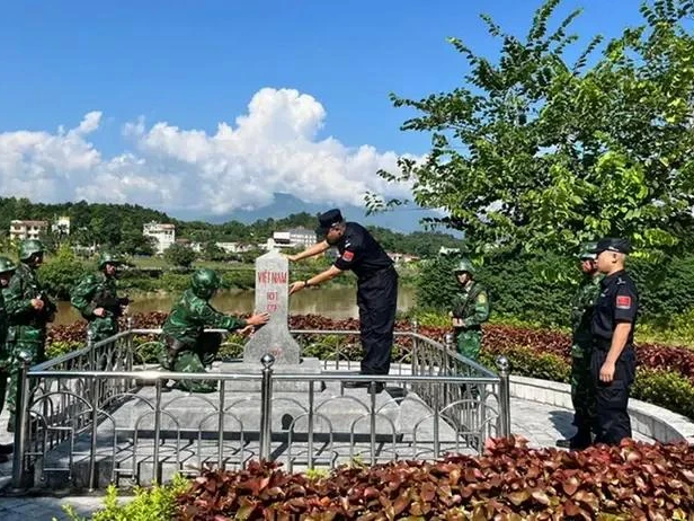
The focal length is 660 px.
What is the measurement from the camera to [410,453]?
570 cm

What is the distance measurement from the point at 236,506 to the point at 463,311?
5.47 m

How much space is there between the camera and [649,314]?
1990 centimetres

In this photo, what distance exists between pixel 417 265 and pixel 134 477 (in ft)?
61.0

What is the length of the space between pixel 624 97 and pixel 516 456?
10965 mm

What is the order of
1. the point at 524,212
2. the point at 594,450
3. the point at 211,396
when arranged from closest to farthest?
the point at 594,450
the point at 211,396
the point at 524,212

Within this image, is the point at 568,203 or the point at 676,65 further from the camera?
the point at 676,65

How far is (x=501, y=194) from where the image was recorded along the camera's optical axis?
15656 mm

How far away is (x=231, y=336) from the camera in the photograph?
11127mm

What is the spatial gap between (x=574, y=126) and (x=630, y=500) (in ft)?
39.2

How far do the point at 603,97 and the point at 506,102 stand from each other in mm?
5508

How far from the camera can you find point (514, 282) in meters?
20.5

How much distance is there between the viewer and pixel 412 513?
307 cm

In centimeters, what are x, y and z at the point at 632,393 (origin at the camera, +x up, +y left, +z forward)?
(-170, -365, 876)

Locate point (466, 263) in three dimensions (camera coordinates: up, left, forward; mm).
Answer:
(-35, -1458, 8230)

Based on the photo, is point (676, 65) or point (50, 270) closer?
point (676, 65)

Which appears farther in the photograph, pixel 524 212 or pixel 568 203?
pixel 524 212

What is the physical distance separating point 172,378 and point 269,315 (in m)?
2.12

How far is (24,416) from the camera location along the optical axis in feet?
15.6

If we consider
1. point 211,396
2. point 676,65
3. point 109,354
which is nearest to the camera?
point 211,396

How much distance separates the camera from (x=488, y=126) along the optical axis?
17127 mm

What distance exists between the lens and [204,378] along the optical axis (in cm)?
500

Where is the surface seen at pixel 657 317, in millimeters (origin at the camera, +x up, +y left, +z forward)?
(-1557, -8456, 18727)
